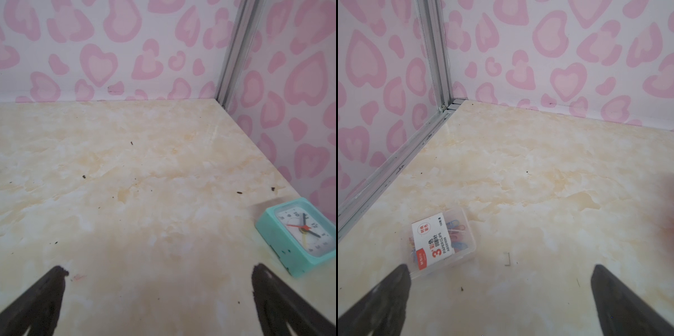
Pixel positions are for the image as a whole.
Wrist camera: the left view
Question: Compute the distance along the gripper's forward axis from the finger tips to the small teal clock near (x=303, y=235).
Answer: ~0.079 metres

Question: Which way, and how far, should the hand shift sideways to be centered on the small teal clock near (x=303, y=235)?
Answer: 0.151 metres right

